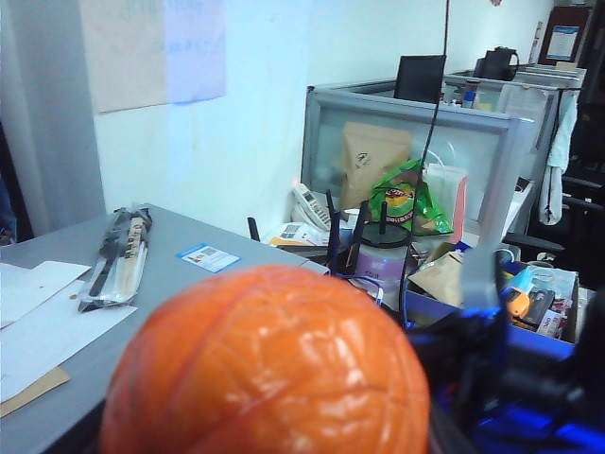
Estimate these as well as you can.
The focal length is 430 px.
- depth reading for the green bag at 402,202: 41.3 in
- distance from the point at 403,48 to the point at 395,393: 83.4 in
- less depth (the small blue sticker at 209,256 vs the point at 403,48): the small blue sticker at 209,256
